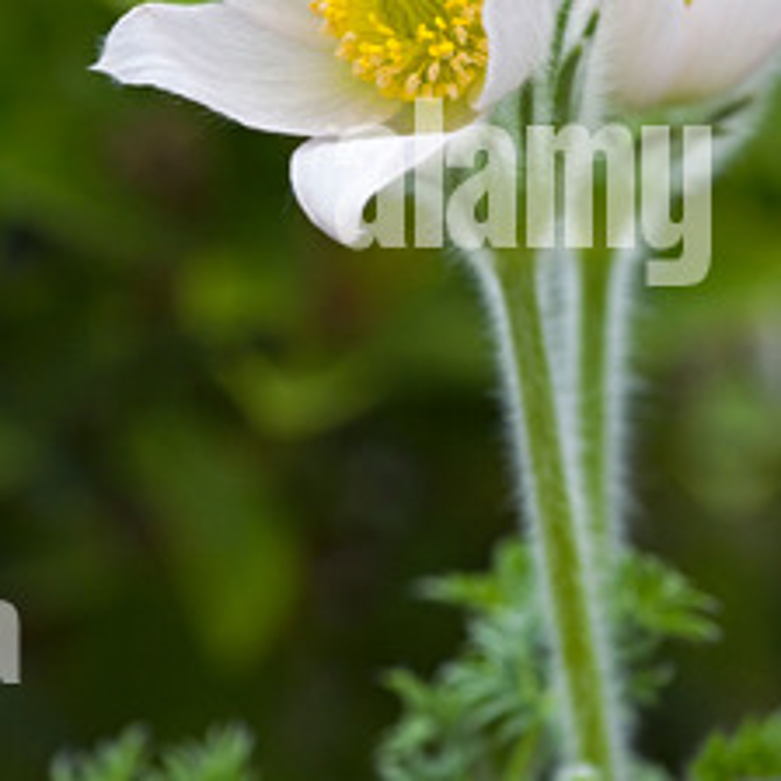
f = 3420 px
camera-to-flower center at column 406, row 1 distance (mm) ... 422
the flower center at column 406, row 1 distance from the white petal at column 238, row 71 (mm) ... 23
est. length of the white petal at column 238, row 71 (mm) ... 35
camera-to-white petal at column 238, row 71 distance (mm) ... 415
